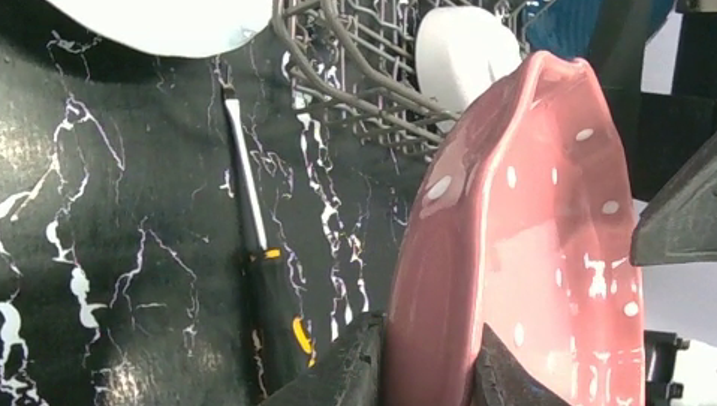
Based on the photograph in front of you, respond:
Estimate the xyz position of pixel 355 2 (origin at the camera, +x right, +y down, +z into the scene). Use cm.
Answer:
(0.0, -14.4, 48.0)

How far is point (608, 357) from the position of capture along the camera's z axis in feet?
0.79

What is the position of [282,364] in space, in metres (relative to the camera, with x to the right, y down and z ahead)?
(-0.043, 0.092, 0.371)

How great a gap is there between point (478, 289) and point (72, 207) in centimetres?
25.4

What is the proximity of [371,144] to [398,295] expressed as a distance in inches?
14.24

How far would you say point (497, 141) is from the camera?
0.434 feet

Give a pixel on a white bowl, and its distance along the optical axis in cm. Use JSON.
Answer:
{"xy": [463, 50], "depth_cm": 49.5}

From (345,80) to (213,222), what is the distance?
15.3 cm

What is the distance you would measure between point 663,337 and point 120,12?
483 millimetres

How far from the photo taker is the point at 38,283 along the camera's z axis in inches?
11.88

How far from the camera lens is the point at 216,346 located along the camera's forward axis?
36.6 cm

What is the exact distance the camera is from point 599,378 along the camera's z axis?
0.24m

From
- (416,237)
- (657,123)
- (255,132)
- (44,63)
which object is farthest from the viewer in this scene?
(255,132)

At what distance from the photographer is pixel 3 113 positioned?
0.990 ft

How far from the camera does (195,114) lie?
0.38 metres

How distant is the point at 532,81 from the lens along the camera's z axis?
0.15m

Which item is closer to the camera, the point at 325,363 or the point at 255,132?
the point at 325,363

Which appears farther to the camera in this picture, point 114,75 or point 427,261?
point 114,75
